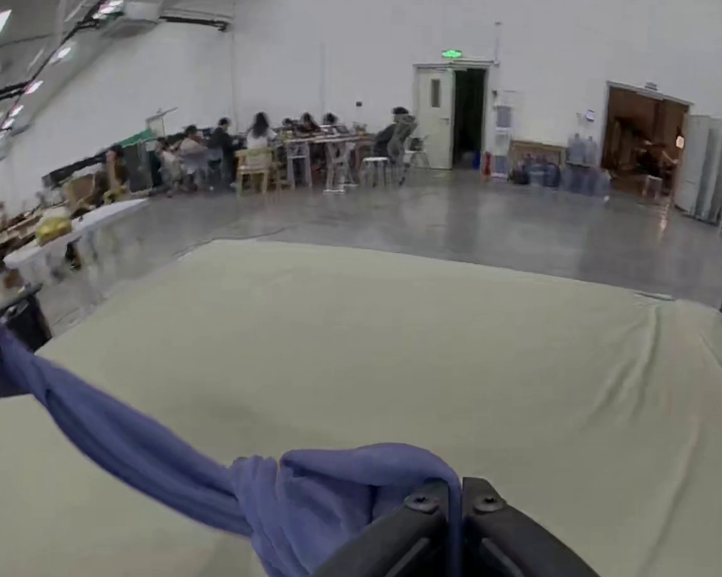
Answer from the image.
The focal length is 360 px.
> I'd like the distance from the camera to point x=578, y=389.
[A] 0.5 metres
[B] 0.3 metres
A
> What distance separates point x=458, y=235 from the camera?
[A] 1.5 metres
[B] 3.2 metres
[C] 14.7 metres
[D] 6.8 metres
B
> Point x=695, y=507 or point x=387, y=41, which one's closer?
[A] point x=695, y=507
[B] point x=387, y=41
A
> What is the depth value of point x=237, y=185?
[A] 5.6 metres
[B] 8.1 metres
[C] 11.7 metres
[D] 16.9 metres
A
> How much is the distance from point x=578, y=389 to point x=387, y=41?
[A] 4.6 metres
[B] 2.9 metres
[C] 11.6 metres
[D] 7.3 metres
D
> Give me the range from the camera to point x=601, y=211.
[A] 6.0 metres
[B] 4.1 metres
B
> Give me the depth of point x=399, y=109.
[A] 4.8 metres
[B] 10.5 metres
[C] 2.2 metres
A
